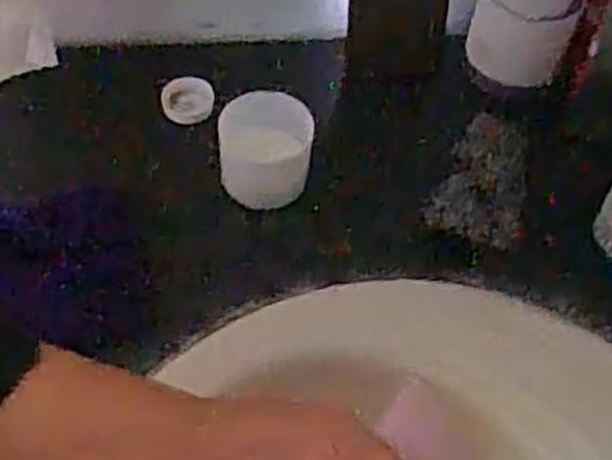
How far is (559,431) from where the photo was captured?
1.761ft

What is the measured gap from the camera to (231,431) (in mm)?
366

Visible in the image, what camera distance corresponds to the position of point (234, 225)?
0.61m

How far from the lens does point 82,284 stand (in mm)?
598

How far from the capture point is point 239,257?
0.62m

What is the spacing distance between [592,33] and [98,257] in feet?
1.29

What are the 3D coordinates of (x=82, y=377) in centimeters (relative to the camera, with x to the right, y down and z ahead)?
(-9.1, 6.0, 35.2)

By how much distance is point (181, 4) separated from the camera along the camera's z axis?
2.266 feet

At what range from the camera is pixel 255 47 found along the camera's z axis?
28.28 inches

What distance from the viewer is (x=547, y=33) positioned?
67.6 cm

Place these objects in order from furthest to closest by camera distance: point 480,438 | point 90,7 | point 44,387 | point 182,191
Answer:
1. point 90,7
2. point 182,191
3. point 480,438
4. point 44,387

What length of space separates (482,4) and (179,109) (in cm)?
25.4

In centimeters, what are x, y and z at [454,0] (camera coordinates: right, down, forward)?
(11.9, -18.3, 68.3)

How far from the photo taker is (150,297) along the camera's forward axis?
1.999 feet

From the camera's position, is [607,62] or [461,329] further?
[607,62]

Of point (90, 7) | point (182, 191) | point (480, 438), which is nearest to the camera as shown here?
point (480, 438)

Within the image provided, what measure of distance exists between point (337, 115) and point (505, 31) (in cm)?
15.2

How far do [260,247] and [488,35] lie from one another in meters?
0.26

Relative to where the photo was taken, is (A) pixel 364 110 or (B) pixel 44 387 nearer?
(B) pixel 44 387

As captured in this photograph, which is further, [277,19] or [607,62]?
[277,19]

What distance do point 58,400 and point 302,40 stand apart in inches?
17.64

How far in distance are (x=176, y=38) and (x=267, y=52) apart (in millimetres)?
77

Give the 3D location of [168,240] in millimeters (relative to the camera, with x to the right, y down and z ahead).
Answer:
(-98, 7, 611)
